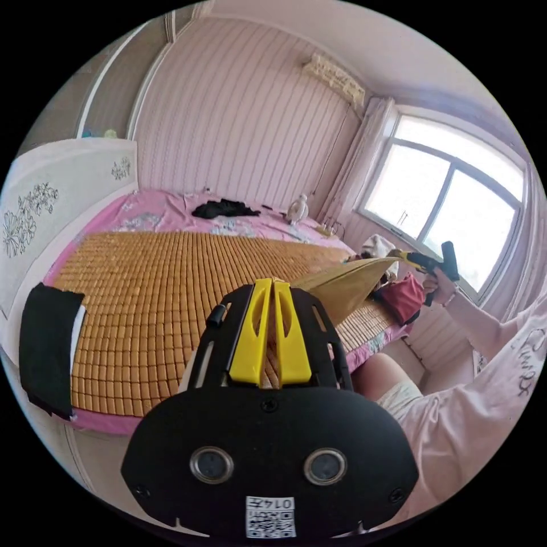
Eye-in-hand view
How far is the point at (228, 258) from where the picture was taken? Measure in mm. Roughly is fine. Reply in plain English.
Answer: Looks like 770 millimeters.
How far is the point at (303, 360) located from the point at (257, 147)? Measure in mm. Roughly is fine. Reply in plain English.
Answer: Somewhere around 2152 millimeters.
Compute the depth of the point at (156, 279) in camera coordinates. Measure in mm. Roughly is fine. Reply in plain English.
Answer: It's about 505 millimeters away.
